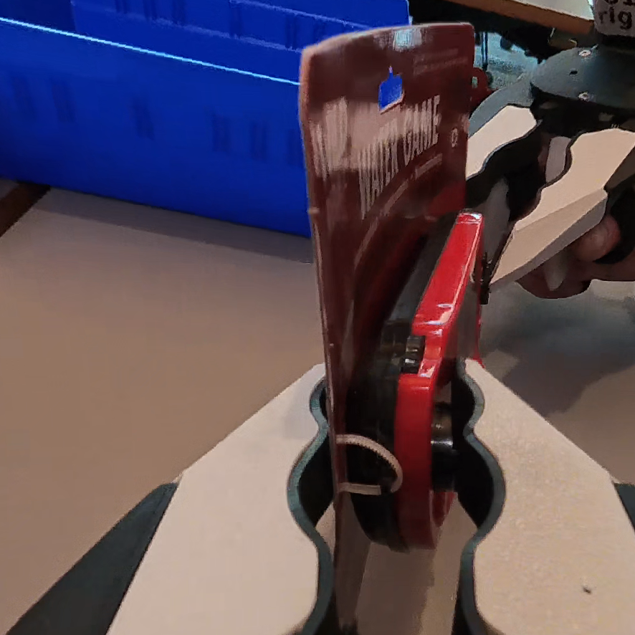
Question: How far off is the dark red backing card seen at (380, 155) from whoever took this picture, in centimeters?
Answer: Approx. 13.7 cm.

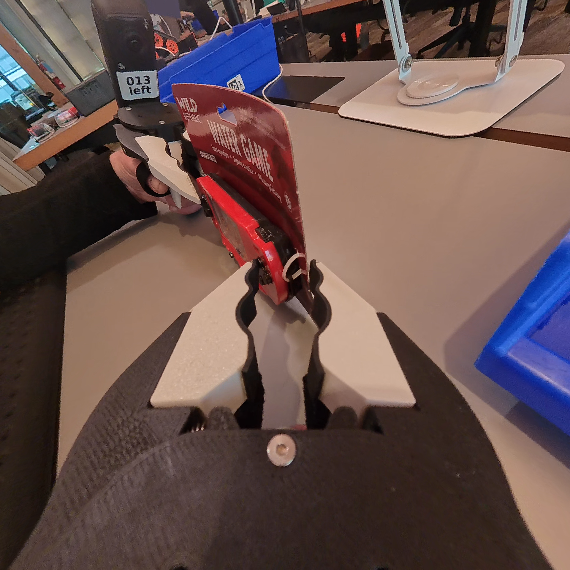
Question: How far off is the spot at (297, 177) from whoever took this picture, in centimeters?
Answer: Approx. 32.6 cm.

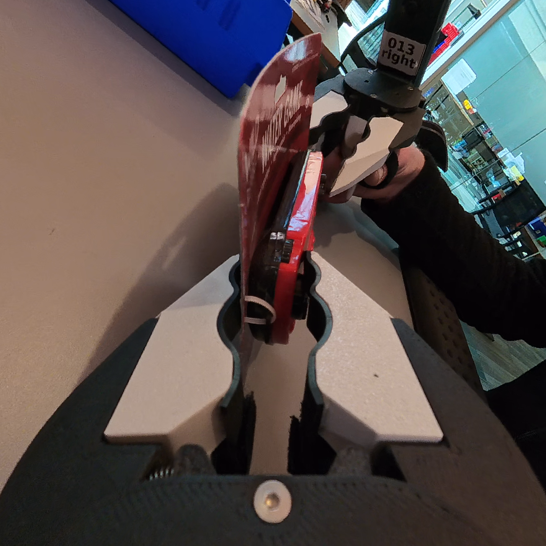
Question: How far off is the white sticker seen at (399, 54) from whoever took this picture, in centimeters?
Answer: Approx. 28.3 cm.

